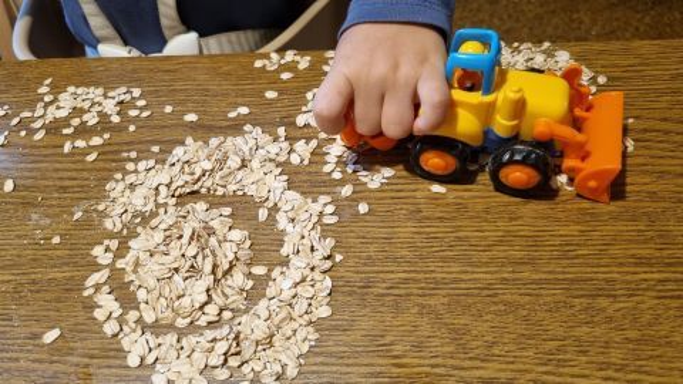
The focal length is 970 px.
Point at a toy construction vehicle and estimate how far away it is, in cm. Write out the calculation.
Position in the image: (515, 125)
Opposite edges: (350, 120), (621, 142)
Span in pixels = sqrt((621 - 350)**2 + (142 - 120)**2) = 272 px
Physical span ~ 13.4 cm
Depth = focal length * physical span / span in pixels = 970 * 13.4 / 272 = 47.8 cm
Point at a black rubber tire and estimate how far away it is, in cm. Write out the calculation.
Position in the image: (522, 158)
Opposite edges: (488, 162), (552, 172)
Span in pixels = sqrt((552 - 488)**2 + (172 - 162)**2) = 65 px
Physical span ~ 3.2 cm
Depth = focal length * physical span / span in pixels = 970 * 3.2 / 65 = 47.8 cm
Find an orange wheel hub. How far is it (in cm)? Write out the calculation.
Position in the image: (438, 162)
Opposite edges: (420, 158), (457, 167)
Span in pixels = sqrt((457 - 420)**2 + (167 - 158)**2) = 38 px
Physical span ~ 1.9 cm
Depth = focal length * physical span / span in pixels = 970 * 1.9 / 38 = 48.5 cm
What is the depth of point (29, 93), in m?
0.58
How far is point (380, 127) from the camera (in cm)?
50.1
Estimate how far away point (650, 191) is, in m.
0.48
